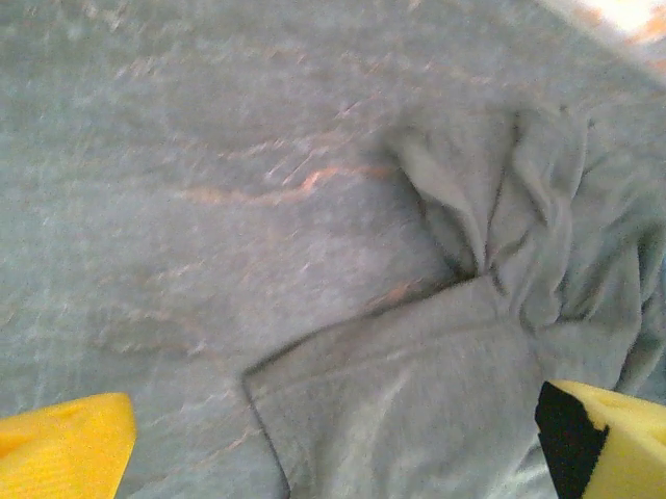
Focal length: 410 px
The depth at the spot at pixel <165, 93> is 26.9 centimeters.
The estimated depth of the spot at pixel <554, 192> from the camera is 39.0 centimeters.
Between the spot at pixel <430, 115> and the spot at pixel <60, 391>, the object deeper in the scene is the spot at pixel <430, 115>.
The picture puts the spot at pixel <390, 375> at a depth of 32.0 centimeters.
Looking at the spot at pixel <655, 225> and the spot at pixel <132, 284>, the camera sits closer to the spot at pixel <132, 284>.
